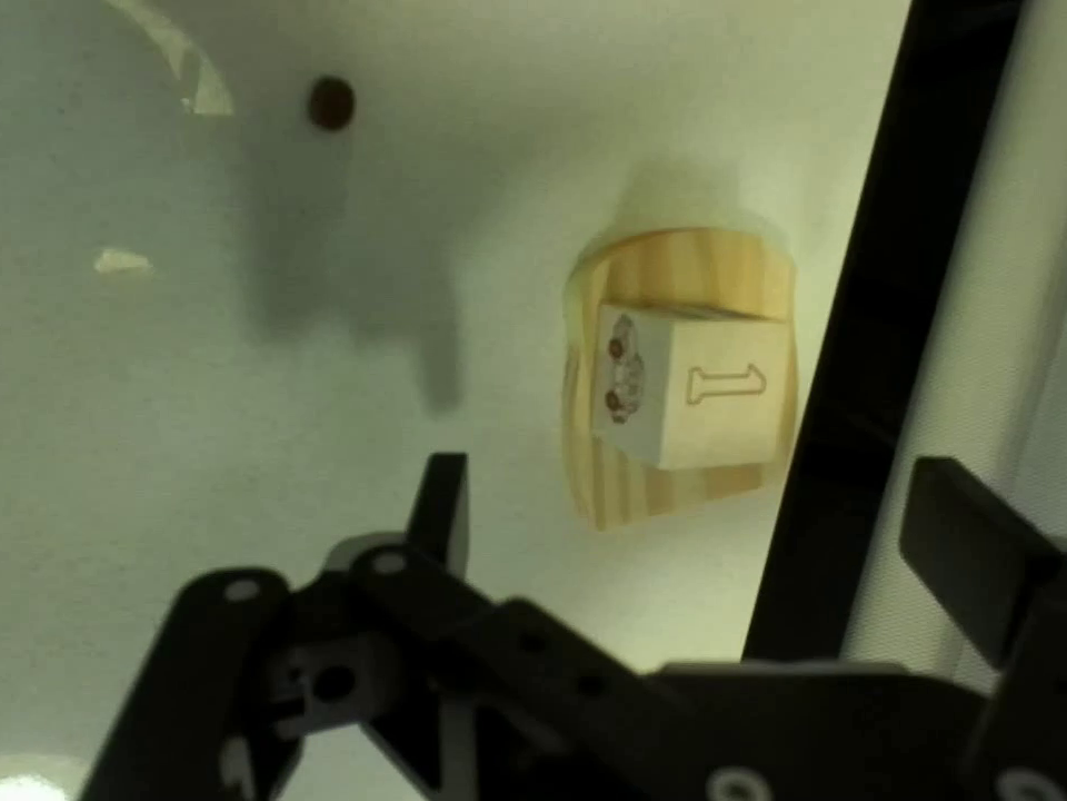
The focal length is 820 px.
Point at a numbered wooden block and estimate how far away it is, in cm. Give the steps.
Position in the image: (698, 383)
Endpoints: (596, 384), (786, 392)
Size in the image = sqrt((786 - 596)^2 + (392 - 384)^2) = 190 px
True size: about 4.2 cm
Depth = focal length * true size / size in the image = 820 * 4.2 / 190 = 18.1 cm
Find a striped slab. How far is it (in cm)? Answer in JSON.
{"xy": [698, 268], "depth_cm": 19.6}
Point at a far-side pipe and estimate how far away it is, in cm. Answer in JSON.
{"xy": [995, 324], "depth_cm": 26.4}
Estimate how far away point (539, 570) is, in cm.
20.9
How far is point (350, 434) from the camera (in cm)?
17.8
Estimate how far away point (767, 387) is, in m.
0.172
